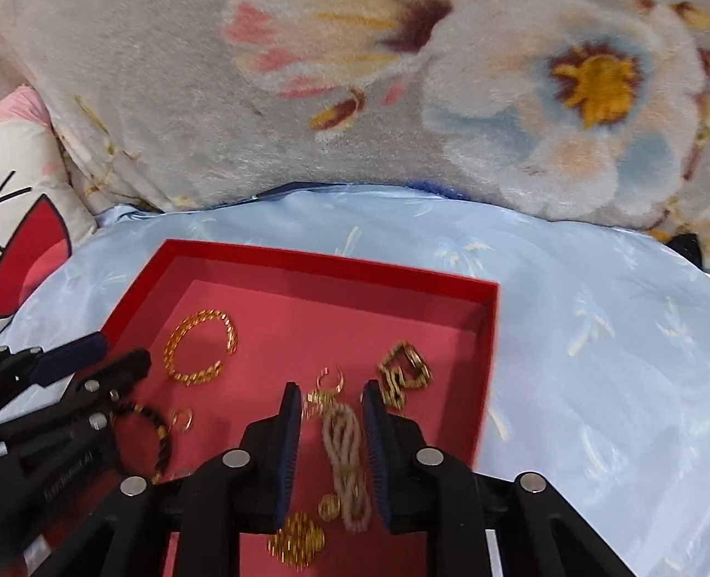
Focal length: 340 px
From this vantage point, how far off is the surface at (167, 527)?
5.5 centimeters.

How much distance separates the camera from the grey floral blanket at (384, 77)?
20.7 centimeters.

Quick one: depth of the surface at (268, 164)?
31.2 centimeters.

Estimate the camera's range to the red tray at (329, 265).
20.2 centimeters.

